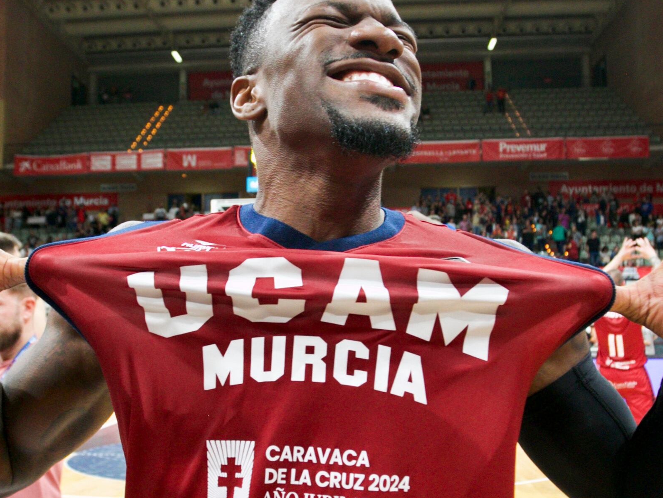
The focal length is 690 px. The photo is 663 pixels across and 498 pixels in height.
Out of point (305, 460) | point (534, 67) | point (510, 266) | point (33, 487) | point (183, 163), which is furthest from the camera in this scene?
point (534, 67)

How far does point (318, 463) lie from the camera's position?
3.95 ft

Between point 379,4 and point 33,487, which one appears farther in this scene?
point 33,487

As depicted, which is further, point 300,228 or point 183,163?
point 183,163

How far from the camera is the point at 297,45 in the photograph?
5.26 ft

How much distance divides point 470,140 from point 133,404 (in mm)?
21997

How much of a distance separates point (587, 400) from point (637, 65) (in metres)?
25.5

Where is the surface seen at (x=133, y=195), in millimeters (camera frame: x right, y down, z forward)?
(-7550, -2058, 26410)

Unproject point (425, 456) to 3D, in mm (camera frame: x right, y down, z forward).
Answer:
(163, 360, 1203)

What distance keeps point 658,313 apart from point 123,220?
26.0 metres

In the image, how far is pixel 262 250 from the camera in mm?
1458

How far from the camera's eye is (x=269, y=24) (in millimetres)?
1752

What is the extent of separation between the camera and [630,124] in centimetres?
2304

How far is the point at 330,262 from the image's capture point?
137 centimetres

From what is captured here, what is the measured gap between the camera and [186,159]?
899 inches

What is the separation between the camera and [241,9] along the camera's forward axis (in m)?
23.7

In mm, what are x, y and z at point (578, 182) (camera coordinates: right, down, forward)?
(8776, -2378, 24445)

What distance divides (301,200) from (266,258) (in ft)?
0.87

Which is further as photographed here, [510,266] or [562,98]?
[562,98]

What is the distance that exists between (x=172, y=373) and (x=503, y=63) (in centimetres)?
2918

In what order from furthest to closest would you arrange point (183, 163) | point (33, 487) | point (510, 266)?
point (183, 163), point (33, 487), point (510, 266)

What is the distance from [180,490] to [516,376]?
0.64 metres

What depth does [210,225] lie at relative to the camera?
1.61 meters
